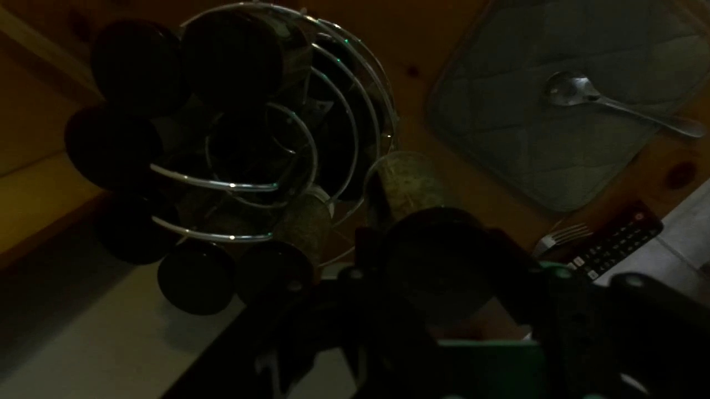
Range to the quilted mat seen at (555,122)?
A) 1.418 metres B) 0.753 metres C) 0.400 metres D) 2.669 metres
C
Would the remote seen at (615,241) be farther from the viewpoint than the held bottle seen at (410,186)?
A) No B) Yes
B
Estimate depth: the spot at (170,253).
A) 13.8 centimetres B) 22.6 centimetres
B
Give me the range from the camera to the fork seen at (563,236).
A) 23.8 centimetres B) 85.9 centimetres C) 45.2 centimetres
C
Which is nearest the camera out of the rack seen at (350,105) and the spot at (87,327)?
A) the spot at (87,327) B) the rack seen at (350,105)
B
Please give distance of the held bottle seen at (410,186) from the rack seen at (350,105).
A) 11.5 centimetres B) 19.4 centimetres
A
